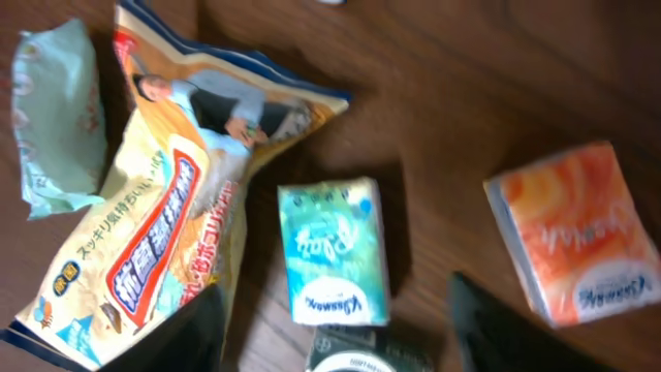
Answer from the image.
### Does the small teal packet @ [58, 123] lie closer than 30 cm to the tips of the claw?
yep

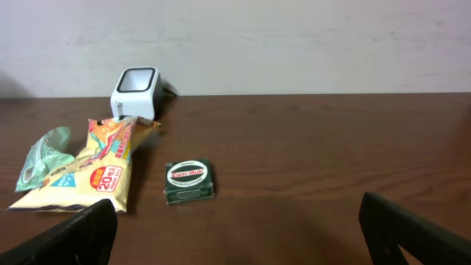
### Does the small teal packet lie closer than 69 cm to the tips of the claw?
yep

